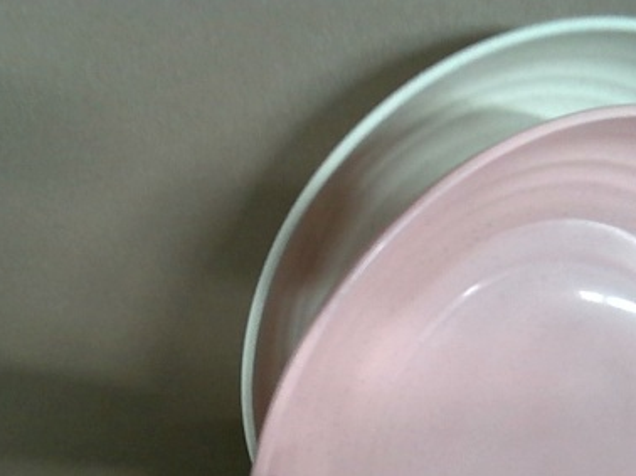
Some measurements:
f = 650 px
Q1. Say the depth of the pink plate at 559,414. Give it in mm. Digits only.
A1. 188

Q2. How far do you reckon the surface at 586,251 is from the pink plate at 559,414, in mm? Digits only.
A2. 50

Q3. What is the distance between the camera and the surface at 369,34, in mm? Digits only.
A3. 188

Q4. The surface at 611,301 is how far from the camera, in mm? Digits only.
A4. 182

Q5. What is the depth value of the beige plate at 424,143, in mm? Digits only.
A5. 188

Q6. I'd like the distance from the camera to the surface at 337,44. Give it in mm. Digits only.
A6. 187

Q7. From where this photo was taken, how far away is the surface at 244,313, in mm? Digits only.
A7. 196

